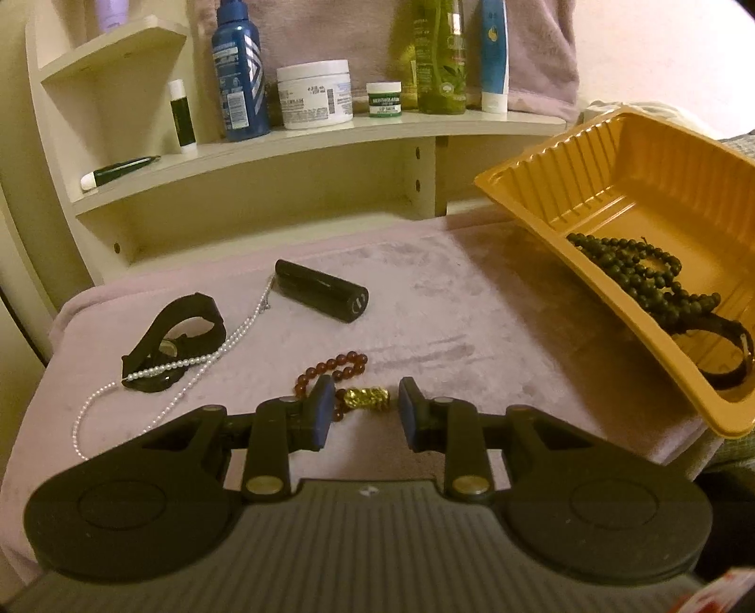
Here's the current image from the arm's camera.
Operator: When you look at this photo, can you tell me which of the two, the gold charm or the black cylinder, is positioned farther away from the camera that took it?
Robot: black cylinder
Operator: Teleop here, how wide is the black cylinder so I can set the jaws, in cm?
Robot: 2.4
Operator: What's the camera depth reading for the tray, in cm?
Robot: 26.4
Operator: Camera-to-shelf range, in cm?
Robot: 24.4
